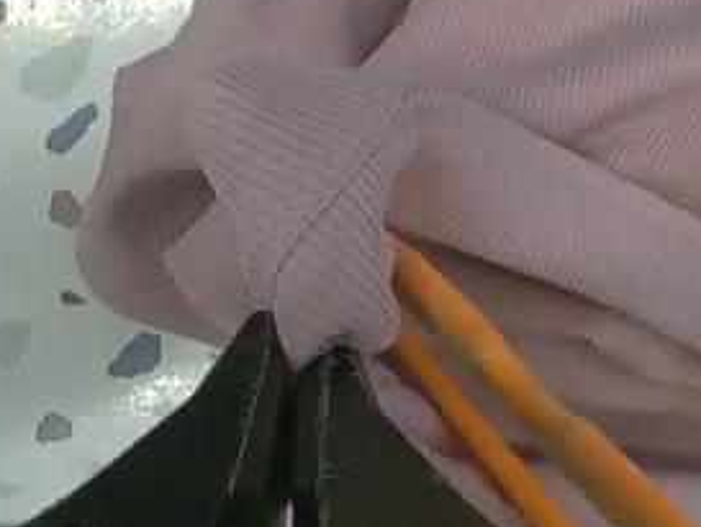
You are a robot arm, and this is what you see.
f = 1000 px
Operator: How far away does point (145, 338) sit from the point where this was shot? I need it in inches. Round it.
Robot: 10in
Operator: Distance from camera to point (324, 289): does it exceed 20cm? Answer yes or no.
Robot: No
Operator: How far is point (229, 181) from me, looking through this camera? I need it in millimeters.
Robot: 146mm
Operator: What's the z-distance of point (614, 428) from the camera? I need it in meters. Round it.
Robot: 0.20m
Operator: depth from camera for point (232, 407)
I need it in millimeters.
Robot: 107mm
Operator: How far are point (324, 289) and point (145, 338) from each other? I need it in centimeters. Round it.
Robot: 12cm
